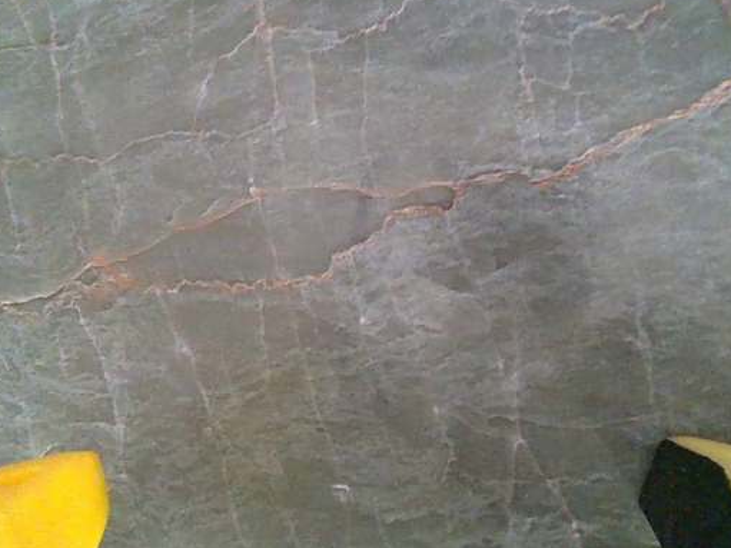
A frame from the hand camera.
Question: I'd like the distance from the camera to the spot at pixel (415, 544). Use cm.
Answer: Depth: 10.3 centimetres.

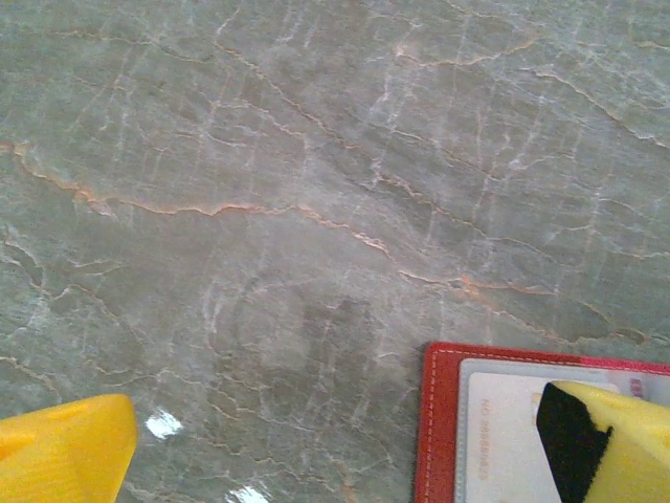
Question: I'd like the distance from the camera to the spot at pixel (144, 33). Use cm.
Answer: Depth: 18.4 centimetres.

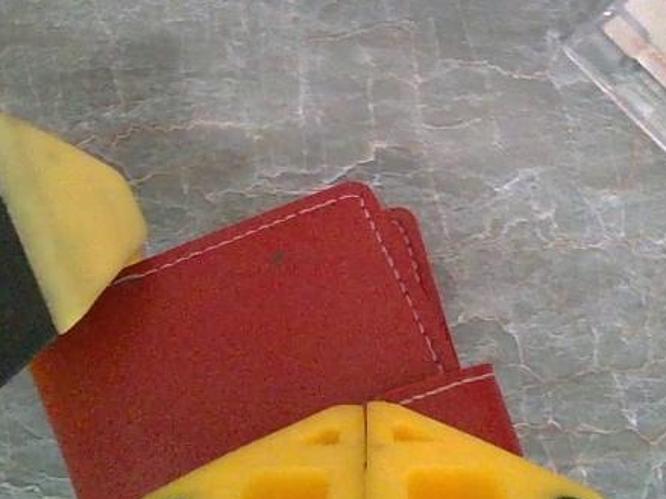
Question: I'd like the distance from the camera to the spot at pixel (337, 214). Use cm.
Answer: Depth: 12.3 centimetres.

